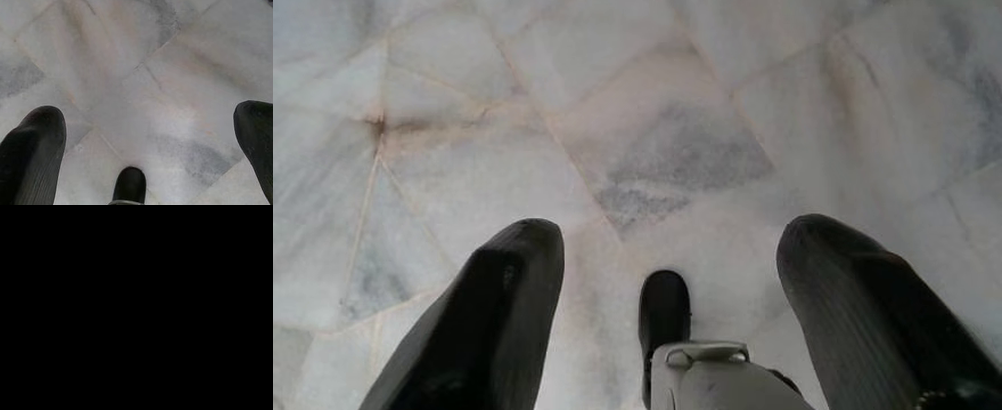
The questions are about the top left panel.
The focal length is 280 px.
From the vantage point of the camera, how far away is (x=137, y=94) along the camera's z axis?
0.68 metres

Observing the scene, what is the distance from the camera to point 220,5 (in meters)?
0.71

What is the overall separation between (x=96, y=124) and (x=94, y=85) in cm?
9.7

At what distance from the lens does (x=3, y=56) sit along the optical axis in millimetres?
700

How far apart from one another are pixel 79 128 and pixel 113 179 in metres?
0.14

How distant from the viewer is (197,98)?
0.68m

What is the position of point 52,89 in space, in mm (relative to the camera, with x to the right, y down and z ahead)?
(-211, -31, 687)

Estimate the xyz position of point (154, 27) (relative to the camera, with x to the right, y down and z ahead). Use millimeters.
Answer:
(45, -188, 705)

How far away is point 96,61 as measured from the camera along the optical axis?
27.38 inches

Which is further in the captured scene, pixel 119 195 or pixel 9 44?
pixel 9 44

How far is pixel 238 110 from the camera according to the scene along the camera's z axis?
0.10m

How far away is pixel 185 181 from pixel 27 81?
45.6cm

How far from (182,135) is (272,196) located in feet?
1.95

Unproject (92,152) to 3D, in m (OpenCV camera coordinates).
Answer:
(-0.106, 0.119, 0.667)

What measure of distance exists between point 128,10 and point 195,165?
16.41 inches

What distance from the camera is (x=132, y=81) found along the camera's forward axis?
0.69 metres

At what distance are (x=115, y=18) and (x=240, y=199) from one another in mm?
526

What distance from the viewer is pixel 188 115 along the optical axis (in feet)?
2.22

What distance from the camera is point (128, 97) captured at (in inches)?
26.91
